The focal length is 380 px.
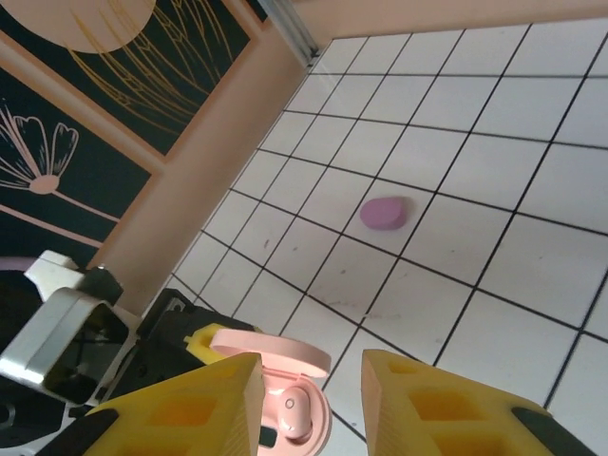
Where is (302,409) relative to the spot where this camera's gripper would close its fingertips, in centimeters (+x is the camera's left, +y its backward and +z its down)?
(0.3, -7.7, 4.7)

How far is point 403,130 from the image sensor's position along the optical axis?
1.891 feet

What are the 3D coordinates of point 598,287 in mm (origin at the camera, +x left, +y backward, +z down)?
(-277, -348, 52)

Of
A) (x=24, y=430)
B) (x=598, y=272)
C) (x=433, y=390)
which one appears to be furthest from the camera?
(x=598, y=272)

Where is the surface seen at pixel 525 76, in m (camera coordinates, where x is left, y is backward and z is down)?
(-0.300, -0.502, -0.210)

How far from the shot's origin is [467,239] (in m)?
0.439

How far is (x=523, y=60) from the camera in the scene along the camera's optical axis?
0.516m

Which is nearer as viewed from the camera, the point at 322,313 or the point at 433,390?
the point at 433,390

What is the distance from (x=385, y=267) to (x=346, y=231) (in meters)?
0.089

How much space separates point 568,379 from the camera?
1.079 ft

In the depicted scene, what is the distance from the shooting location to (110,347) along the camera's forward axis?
0.184 metres

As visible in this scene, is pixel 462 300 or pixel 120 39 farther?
pixel 120 39

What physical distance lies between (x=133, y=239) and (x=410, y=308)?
54.5 cm

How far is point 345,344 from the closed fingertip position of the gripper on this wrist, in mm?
385

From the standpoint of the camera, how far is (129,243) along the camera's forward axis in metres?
0.723

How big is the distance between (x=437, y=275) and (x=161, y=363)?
1.077 ft

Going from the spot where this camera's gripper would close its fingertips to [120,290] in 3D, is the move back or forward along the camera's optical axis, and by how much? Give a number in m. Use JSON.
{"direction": "forward", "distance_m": 0.104}

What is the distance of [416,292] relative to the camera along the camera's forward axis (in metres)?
0.443

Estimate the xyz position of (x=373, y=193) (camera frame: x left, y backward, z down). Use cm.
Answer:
(-10.3, -54.9, -5.7)

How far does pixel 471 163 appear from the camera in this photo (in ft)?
1.589

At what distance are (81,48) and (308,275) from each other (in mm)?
509

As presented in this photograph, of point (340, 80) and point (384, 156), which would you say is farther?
point (340, 80)

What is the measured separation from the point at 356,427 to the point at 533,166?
360 millimetres

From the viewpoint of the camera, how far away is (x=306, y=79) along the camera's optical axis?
79.4cm

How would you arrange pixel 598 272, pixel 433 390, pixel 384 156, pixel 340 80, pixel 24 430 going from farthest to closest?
pixel 340 80 → pixel 384 156 → pixel 598 272 → pixel 24 430 → pixel 433 390

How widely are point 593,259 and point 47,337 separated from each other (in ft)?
1.446

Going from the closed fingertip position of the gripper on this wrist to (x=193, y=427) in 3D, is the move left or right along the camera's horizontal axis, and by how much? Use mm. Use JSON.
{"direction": "left", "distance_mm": 20}
